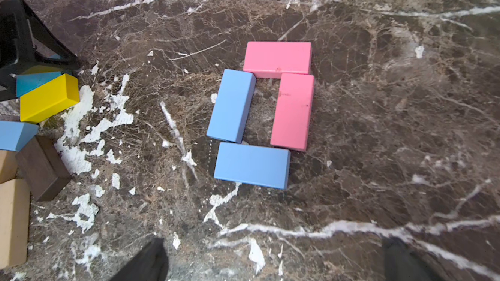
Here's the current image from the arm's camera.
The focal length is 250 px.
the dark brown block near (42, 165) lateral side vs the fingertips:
Left.
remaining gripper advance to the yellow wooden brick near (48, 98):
7 inches.
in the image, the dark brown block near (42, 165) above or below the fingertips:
Above.
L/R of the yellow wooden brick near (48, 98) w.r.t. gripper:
Left.
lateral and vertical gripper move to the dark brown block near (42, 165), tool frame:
It's 9 inches to the left and 3 inches down in the gripper's frame.
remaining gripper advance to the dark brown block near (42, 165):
5 inches.
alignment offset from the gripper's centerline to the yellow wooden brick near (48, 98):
Left 10 inches / down 1 inch.
